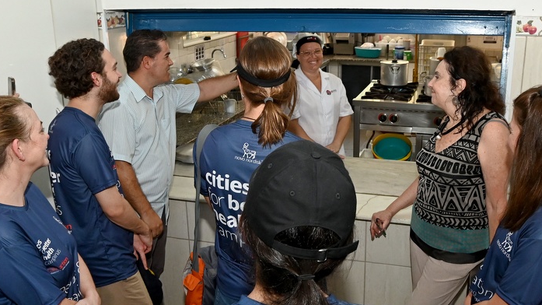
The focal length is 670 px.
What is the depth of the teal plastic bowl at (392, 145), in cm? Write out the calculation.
Edges: (371, 146), (412, 146)
Physical size: about 24.9 cm
Size in the image = 412 - 371 = 41 px
Depth = focal length * physical size / size in the image = 670 * 24.9 / 41 = 406.9 cm
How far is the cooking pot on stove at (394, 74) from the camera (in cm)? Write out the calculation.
Edges: (380, 73), (407, 73)
Physical size: about 17.9 cm
Size in the image = 407 - 380 = 27 px
Depth = focal length * physical size / size in the image = 670 * 17.9 / 27 = 444.2 cm
